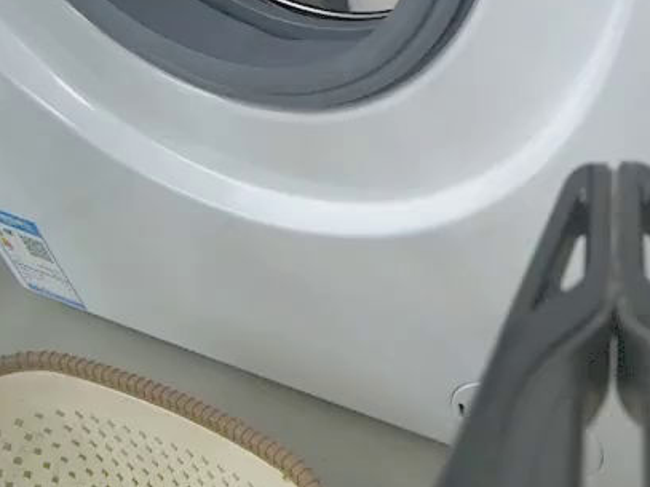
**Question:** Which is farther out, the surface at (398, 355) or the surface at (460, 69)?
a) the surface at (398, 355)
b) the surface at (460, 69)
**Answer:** a

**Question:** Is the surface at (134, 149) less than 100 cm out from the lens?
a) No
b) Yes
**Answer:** b

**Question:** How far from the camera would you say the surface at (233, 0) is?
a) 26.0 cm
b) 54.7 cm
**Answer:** b

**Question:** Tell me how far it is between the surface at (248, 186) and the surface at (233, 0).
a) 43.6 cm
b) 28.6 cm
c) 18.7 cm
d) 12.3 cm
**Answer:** d

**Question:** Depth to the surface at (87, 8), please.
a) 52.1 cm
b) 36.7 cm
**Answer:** a

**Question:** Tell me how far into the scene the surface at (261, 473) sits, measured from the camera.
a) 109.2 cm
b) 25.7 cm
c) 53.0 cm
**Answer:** c

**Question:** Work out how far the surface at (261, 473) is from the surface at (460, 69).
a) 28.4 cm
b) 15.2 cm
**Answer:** a

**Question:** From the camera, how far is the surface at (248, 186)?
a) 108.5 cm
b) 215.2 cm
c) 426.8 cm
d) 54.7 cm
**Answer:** d

